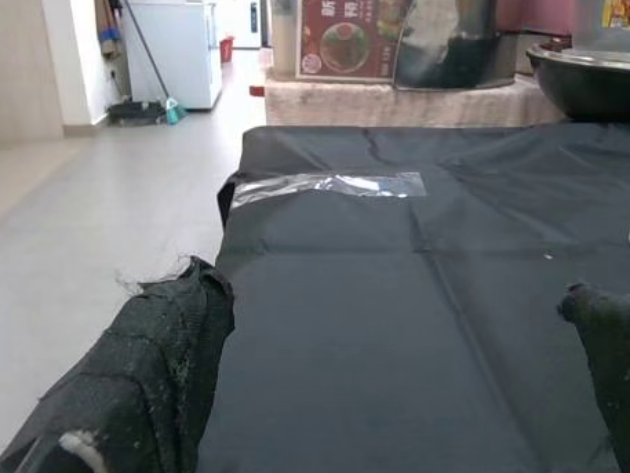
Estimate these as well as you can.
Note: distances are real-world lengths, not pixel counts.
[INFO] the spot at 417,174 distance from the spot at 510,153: 14.2 cm
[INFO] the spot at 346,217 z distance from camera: 44.1 cm
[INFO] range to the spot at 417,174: 53.4 cm
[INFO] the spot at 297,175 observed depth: 52.7 cm
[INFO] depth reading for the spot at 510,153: 60.4 cm
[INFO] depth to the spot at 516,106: 101.5 cm
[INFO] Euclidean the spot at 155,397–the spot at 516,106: 105.6 cm
